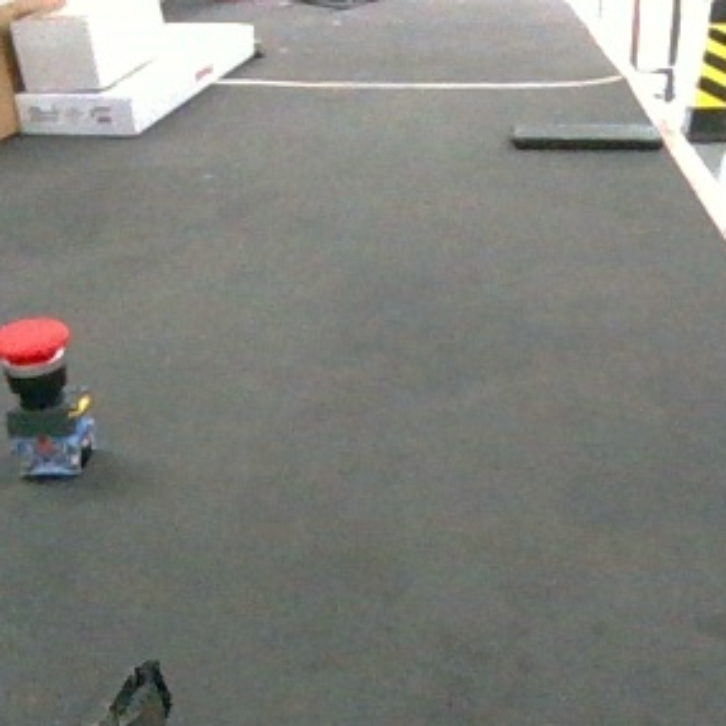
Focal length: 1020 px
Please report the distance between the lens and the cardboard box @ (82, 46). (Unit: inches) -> 44.1 inches.
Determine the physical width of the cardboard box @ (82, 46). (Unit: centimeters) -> I'd say 8.8 centimeters.
